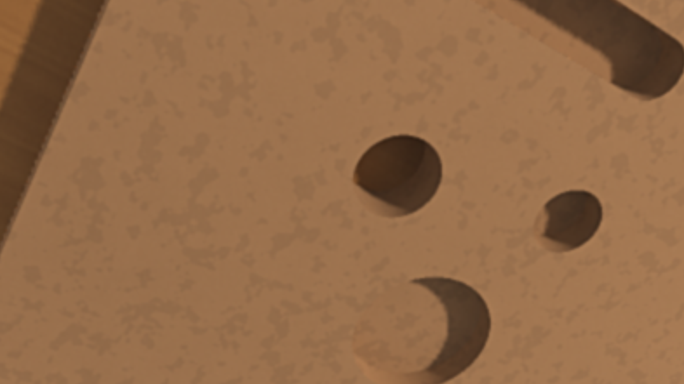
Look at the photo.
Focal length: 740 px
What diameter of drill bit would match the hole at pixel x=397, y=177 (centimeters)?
1.4
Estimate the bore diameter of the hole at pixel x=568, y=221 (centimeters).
1.1
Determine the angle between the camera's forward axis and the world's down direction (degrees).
29
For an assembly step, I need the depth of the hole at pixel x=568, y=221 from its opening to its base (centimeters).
0.5
